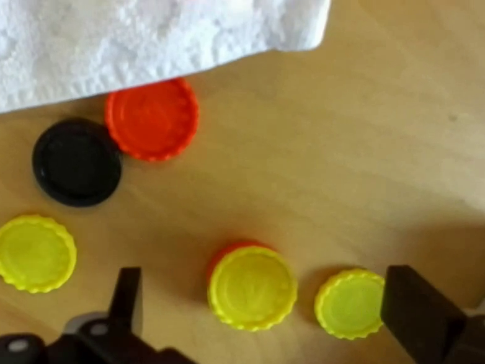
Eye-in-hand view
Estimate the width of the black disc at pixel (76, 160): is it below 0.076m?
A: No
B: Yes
B
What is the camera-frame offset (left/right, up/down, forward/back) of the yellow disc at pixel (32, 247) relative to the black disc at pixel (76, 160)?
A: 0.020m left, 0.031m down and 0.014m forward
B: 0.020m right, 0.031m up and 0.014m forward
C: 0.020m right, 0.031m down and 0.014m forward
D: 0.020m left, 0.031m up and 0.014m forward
A
